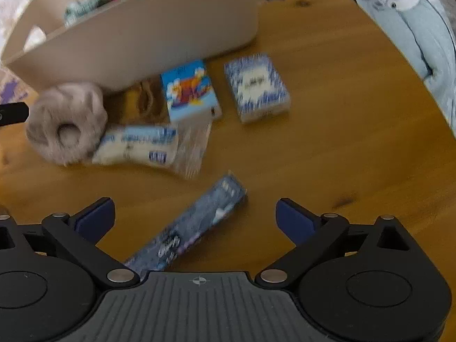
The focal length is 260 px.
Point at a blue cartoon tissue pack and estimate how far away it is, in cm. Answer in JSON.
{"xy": [190, 90], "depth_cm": 24.3}
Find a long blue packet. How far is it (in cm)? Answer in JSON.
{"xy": [190, 233], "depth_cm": 18.0}
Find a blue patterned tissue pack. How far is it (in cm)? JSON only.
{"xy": [256, 87], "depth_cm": 22.8}
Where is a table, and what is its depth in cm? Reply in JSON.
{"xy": [322, 160], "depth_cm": 20.6}
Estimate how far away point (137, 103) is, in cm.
26.0
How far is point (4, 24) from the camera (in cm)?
32.1
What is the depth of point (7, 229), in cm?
6.8
